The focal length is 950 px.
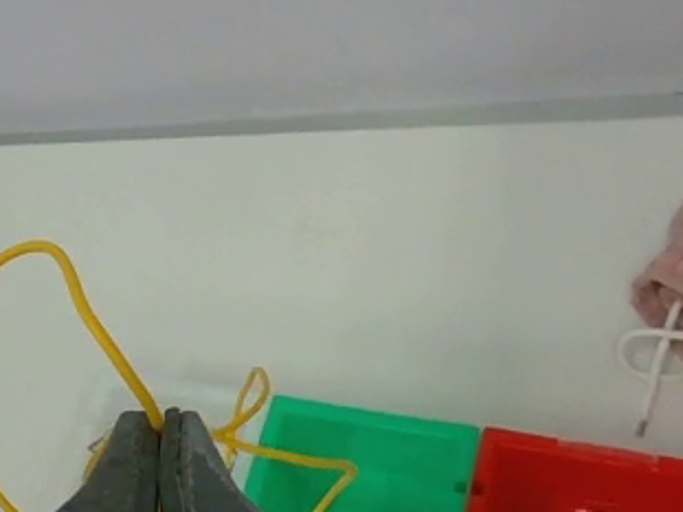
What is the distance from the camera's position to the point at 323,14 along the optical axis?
685mm

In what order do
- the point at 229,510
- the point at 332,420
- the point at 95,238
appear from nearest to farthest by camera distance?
1. the point at 229,510
2. the point at 332,420
3. the point at 95,238

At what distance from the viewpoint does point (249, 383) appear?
651 millimetres

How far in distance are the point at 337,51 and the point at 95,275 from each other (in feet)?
0.834

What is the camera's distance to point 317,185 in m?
0.733

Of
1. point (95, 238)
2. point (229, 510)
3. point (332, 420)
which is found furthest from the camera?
point (95, 238)

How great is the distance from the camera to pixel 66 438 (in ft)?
2.197

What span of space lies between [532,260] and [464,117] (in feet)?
0.453

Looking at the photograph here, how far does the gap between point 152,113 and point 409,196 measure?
24.8cm

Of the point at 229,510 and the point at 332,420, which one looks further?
the point at 332,420

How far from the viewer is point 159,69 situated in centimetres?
76.2

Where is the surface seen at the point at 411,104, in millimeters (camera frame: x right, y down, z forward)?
(49, -113, 746)

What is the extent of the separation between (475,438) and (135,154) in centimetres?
42.0

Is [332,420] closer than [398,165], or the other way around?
[332,420]

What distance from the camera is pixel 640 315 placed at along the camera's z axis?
2.005ft

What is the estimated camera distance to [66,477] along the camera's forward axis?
653 millimetres

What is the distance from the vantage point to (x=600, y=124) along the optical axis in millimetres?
697

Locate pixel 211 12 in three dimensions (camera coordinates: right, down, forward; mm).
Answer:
(-97, -178, 700)

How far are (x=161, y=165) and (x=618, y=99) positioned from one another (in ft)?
1.144

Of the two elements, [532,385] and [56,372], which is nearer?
[532,385]

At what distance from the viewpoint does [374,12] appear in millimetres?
679

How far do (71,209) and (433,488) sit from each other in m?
0.406

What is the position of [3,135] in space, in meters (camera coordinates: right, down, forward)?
(-0.325, -0.117, 0.881)
